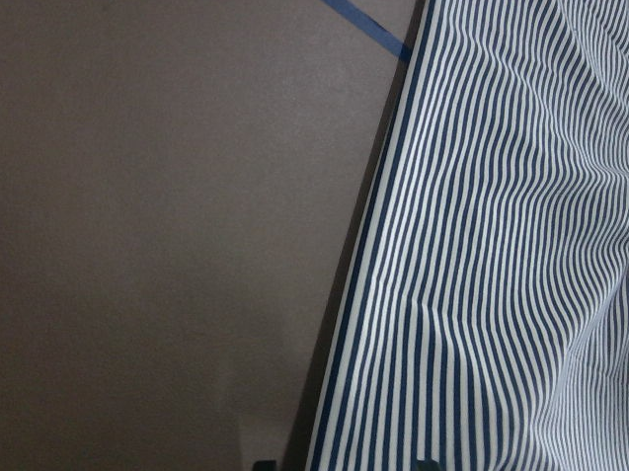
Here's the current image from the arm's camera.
**What's the z-distance of the point at [22, 315] from the camera?
[a] 61 centimetres [b] 13 centimetres [c] 28 centimetres [d] 132 centimetres**
b

**Depth of the point at [192, 103] from the viewer?
[a] 17 centimetres [b] 12 centimetres [c] 24 centimetres [d] 8 centimetres**
a

**How much deeper does the point at [516, 231] sit in the image than the point at [168, 168]?
[a] 9 centimetres [b] 17 centimetres [c] 5 centimetres [d] 3 centimetres**
a

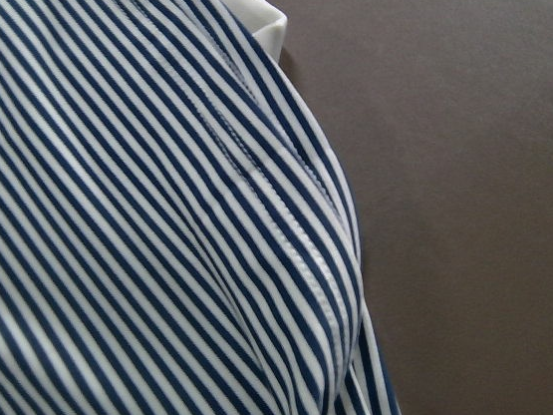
**What's the z-distance of the point at [465, 298] from the camera?
[a] 17 centimetres [b] 25 centimetres [c] 8 centimetres [d] 12 centimetres**
a

**Depth of the point at [128, 394] from the viewer?
[a] 17 centimetres [b] 83 centimetres [c] 49 centimetres [d] 28 centimetres**
a

